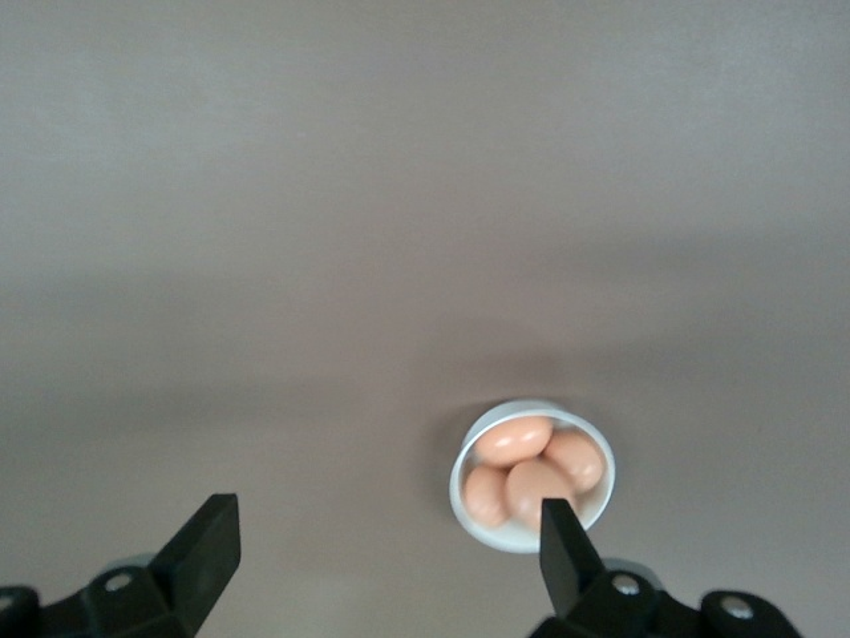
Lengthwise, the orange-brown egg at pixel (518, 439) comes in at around 5.9cm.
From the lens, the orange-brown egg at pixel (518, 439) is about 37.5cm away.
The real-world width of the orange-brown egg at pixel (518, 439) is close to 3.0cm.
